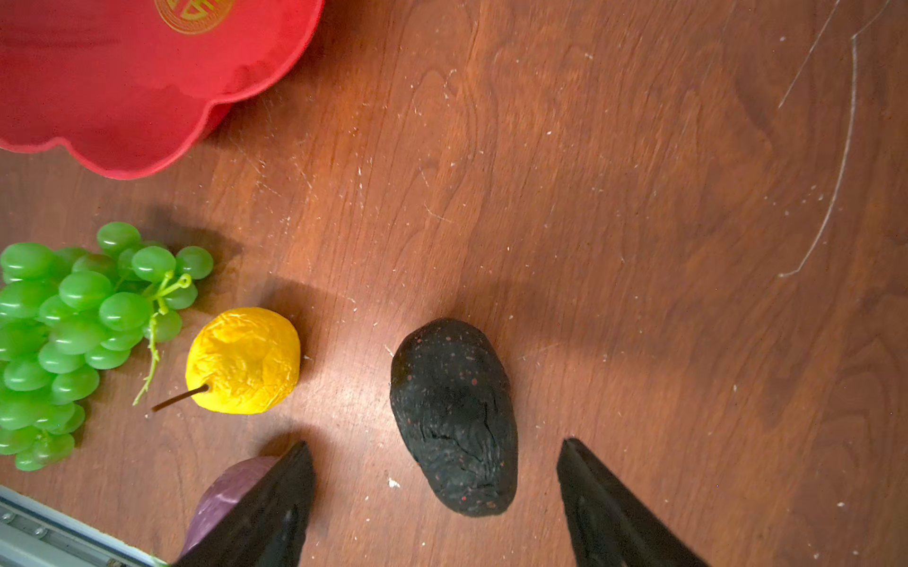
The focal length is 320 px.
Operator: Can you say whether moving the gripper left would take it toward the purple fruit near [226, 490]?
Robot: Yes
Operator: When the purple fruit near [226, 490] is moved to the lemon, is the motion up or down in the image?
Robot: Up
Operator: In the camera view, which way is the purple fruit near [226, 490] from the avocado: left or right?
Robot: Left
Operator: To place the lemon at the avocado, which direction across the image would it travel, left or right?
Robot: Right
